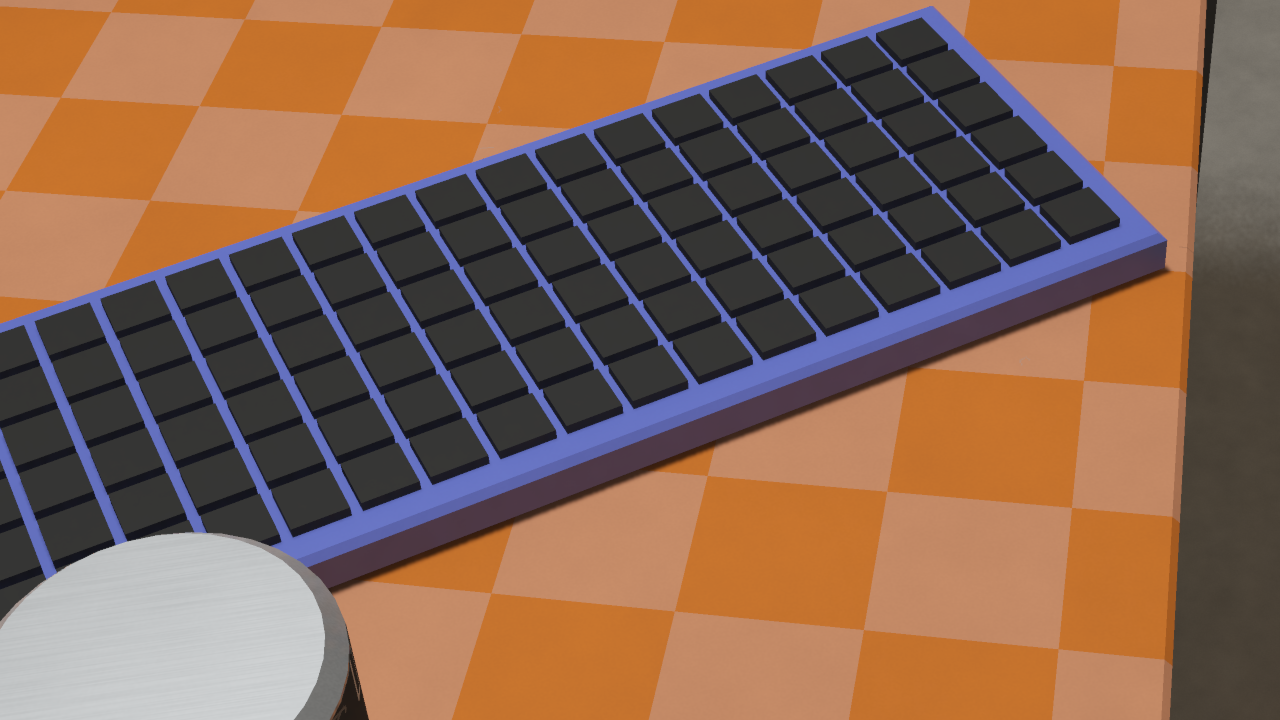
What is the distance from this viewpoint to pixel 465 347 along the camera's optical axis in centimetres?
66.6

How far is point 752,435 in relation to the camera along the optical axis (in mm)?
657

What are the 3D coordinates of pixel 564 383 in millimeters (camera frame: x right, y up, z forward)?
(-20, -6, 653)

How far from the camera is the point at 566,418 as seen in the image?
64.3 cm

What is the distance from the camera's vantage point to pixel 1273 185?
176.0 centimetres

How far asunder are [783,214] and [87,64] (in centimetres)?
25.2

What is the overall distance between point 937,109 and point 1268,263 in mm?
1029

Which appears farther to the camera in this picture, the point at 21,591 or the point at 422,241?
the point at 422,241

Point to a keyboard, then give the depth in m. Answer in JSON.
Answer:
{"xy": [555, 312], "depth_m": 0.674}

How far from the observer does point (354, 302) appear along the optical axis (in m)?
0.686

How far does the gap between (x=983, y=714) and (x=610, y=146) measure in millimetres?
223

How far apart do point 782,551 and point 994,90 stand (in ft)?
0.600

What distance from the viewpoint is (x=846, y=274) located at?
2.233 ft

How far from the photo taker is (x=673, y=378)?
651 mm

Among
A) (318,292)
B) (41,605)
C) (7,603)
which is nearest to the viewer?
(41,605)

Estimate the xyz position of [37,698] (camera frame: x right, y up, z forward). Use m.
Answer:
(-0.113, -0.064, 0.465)

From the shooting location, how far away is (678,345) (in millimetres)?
660
